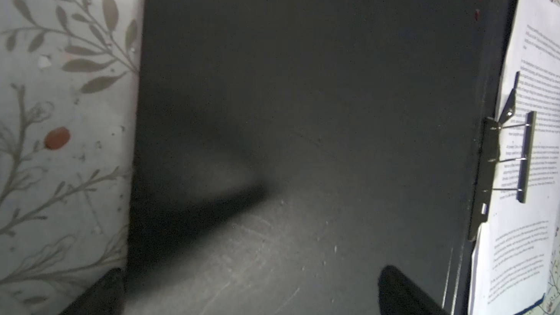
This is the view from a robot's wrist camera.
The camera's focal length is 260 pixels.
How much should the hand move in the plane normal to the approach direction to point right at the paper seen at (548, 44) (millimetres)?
302 millimetres to the right and 48 millimetres up.

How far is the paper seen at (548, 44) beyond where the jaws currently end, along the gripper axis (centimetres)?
20.5 centimetres.

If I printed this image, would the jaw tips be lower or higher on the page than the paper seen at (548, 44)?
Lower.

